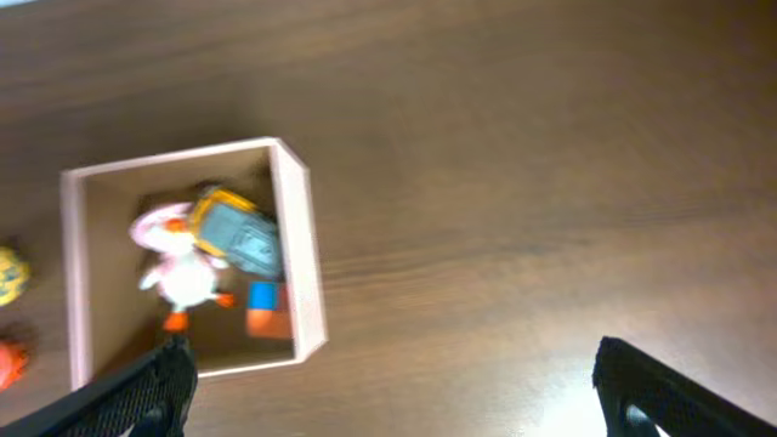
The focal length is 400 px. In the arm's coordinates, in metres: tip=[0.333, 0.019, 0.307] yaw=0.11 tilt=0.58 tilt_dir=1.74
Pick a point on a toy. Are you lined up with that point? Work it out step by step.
Toy: at (185, 277)
Spot straight below the gripper: (397, 296)
Offset right in the picture ~ -0.204 m
Offset up in the picture ~ 0.018 m
Picture right, in the arm's axes = (cos(yaw), sin(yaw)) = (cos(0.11), sin(0.11)) = (0.994, 0.110)
Picture up, in the arm's axes = (-sin(yaw), cos(yaw)) = (-0.110, 0.994)
Move = offset right * picture right + offset up * picture up = -0.204 * (0.994, 0.110) + 0.018 * (-0.110, 0.994) = (-0.205, -0.005) m
New position = tip + move = (0.333, 0.019) + (-0.205, -0.005) = (0.128, 0.014) m
Distance to move = sqrt((-0.205)**2 + (-0.005)**2) = 0.205 m
Lined up (within 0.02 m)? 0.205 >= 0.02, so no
